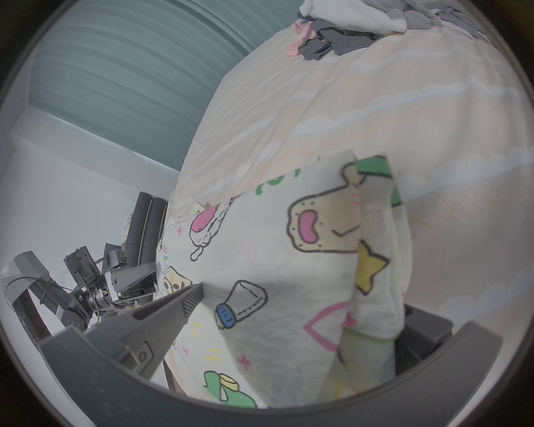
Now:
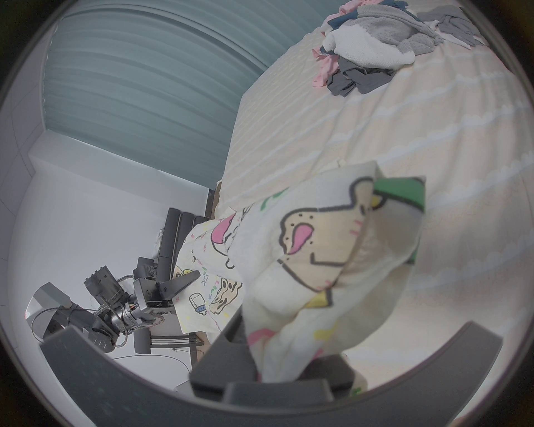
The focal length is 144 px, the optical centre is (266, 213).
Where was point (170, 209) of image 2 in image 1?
[141, 194]
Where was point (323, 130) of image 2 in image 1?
[285, 93]
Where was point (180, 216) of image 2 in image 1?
[151, 201]
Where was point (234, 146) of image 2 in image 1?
[202, 124]
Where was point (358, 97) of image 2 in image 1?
[332, 58]
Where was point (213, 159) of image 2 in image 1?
[189, 142]
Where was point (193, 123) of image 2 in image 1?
[171, 102]
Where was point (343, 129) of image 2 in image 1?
[308, 87]
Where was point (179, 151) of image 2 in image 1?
[154, 132]
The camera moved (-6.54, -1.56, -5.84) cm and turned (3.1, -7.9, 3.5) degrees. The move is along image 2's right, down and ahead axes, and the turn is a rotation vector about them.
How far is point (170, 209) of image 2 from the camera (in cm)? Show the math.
Same point in image 1: (141, 194)
Lens distortion: too large to triangulate
Estimated depth ≈ 152.8 cm
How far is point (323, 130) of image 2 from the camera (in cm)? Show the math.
Same point in image 1: (285, 93)
Lens distortion: too large to triangulate
Estimated depth ≈ 23.9 cm
